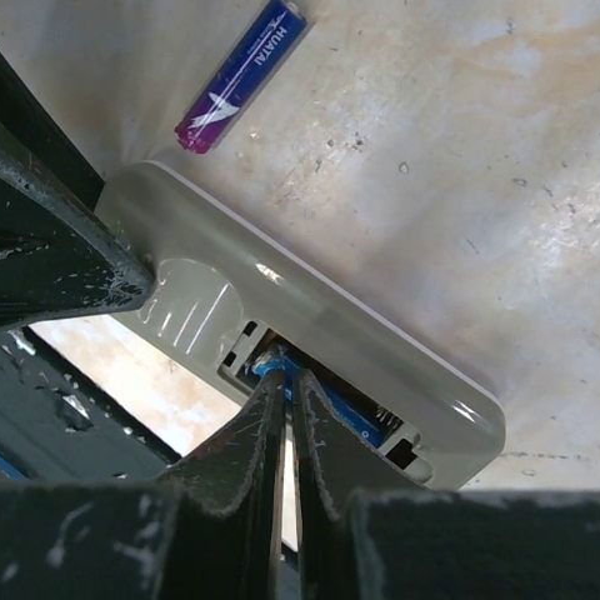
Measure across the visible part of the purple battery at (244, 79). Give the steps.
True size: about 1.1 cm
Opposite edges: (223, 63), (258, 91)
Apparent size = sqrt((258 - 223)^2 + (91 - 63)^2) = 45 px
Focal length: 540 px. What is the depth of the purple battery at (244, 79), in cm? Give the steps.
Distance from the camera = focal length * true size / apparent size = 540 * 1.1 / 45 = 13.2 cm
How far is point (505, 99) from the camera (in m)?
0.127
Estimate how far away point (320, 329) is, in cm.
14.2
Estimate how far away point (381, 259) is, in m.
0.151
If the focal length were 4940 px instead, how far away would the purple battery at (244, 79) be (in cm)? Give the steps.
Distance from the camera = focal length * true size / apparent size = 4940 * 1.1 / 45 = 120.8 cm
